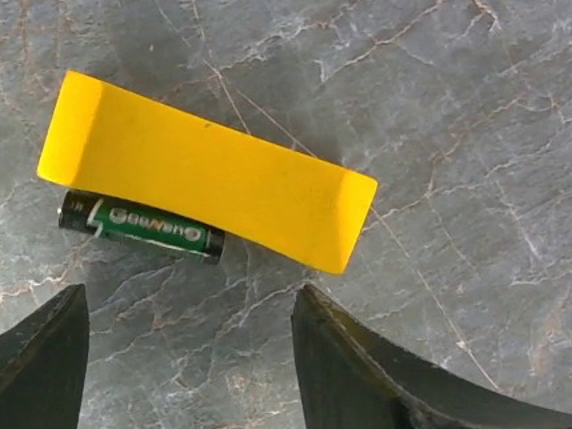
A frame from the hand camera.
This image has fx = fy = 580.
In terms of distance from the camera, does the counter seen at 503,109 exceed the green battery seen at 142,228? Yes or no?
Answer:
Yes.
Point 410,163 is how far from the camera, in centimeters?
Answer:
Roughly 16.6 cm.
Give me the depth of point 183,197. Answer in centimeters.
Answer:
Estimated at 13.7 cm.
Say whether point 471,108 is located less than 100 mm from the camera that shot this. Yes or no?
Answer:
No.
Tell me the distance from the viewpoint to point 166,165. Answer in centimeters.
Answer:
About 13.7 cm.
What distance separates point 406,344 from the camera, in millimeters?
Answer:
It's 174 mm away.
